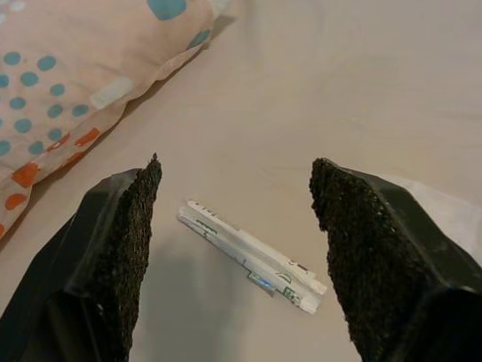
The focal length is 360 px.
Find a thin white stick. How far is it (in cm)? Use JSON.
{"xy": [252, 257], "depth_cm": 30.9}
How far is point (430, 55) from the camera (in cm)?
38.2
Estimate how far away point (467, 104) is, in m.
0.341
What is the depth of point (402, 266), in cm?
6.4
